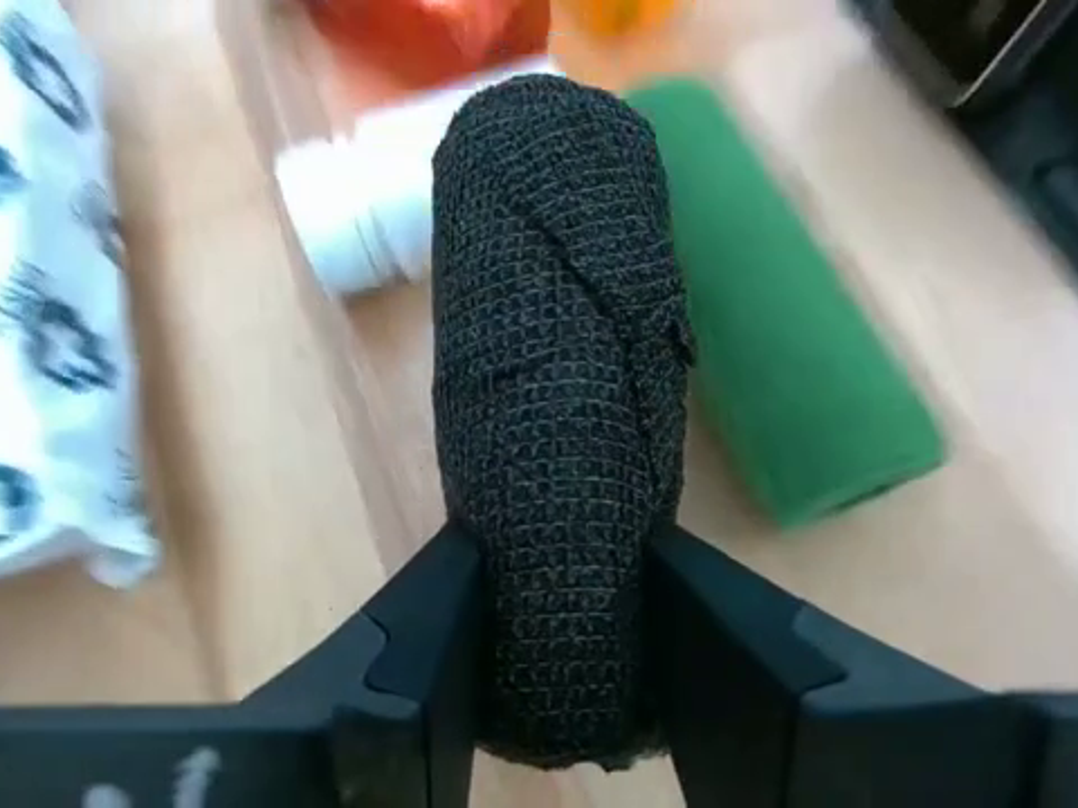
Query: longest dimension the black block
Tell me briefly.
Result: End to end, the black block spans about 3.9in.
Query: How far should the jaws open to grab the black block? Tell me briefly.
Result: The black block is approximately 1.4in in width.
